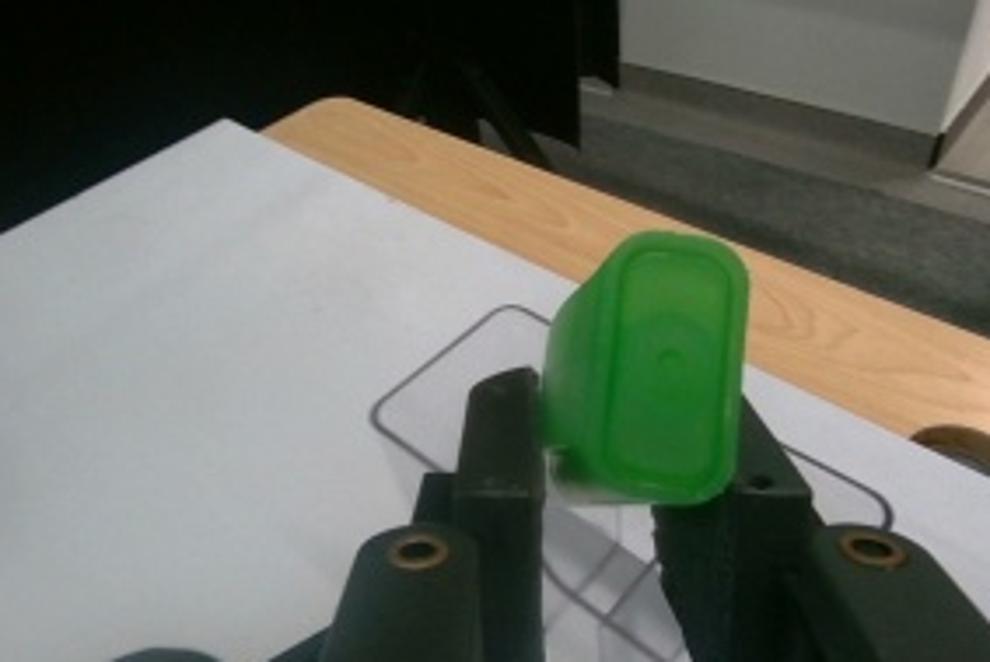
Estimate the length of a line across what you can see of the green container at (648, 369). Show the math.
Real size ≈ 2.7 cm
Opposite edges: (631, 502), (650, 233)
Apparent size = √((650 - 631)² + (502 - 233)²) = 270 px
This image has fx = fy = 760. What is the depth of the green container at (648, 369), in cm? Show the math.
Depth = focal length · real size / apparent size = 760 · 2.7 / 270 = 7.6 cm
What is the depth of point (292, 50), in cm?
114.4
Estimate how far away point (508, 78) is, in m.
1.463
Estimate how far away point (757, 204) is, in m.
1.497
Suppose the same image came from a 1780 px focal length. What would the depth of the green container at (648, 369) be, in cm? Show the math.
Depth = focal length · real size / apparent size = 1780 · 2.7 / 270 = 17.8 cm
